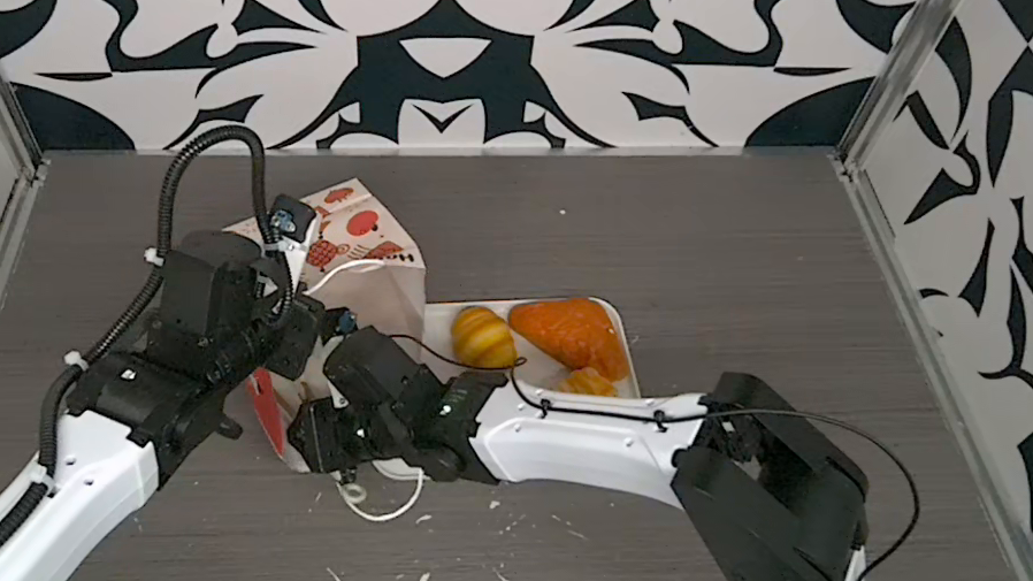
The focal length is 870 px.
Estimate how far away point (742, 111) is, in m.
1.224
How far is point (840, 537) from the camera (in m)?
0.517
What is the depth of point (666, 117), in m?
1.233
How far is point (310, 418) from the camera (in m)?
0.788
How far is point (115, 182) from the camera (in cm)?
124.7
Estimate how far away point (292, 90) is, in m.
1.193
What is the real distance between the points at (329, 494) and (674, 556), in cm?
35.4
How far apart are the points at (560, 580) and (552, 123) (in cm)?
63.8
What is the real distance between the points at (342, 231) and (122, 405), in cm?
42.4
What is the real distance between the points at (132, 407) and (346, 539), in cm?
40.1
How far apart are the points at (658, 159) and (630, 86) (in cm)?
11.2
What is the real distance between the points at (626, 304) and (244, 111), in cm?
58.1
